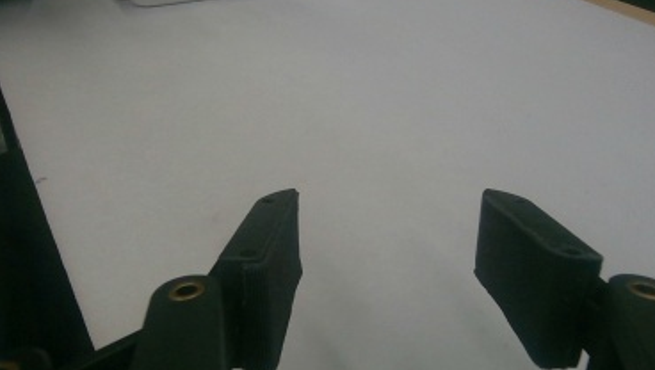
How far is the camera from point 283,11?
0.363 m

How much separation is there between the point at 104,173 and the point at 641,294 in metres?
0.232

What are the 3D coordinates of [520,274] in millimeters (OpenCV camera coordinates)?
(42, 19, 81)

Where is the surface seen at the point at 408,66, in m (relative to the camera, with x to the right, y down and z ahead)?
(0.063, -0.091, 0.297)

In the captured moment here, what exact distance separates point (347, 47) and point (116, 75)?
0.174m

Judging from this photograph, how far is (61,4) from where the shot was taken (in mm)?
365

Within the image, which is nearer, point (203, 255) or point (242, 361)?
point (242, 361)

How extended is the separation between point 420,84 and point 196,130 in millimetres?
158

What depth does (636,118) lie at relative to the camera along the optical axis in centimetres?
25.7

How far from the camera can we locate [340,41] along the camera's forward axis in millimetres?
324

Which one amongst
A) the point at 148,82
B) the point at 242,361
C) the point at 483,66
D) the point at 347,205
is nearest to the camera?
the point at 242,361

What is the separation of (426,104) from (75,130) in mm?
222

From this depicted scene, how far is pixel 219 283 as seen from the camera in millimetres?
71

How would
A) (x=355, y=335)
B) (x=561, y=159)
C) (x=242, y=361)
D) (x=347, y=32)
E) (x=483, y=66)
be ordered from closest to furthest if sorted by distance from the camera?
(x=242, y=361) < (x=355, y=335) < (x=561, y=159) < (x=483, y=66) < (x=347, y=32)

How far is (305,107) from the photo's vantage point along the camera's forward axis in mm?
258

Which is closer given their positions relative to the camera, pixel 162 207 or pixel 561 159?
pixel 162 207

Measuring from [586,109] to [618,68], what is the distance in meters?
0.081

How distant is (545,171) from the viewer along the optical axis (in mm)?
218

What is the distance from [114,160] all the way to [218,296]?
0.188 metres

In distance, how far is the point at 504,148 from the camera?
0.232 meters

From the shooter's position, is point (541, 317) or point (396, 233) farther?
point (396, 233)

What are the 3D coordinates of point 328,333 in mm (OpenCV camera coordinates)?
(1, 59, 152)

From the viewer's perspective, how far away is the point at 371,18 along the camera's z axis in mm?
355
